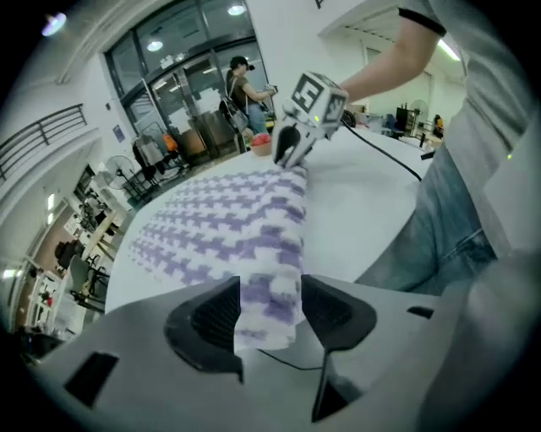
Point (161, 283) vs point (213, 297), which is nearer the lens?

Point (213, 297).

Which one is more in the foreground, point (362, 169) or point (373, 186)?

Point (373, 186).

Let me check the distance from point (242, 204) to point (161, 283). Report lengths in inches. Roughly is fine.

9 in.

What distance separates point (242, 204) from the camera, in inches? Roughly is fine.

11 in.

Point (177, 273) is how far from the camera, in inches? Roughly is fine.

7 in.

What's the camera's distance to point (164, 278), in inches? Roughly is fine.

7 in.

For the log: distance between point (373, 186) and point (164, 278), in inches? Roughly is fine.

18 in.

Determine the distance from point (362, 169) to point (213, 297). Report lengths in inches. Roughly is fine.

15 in.

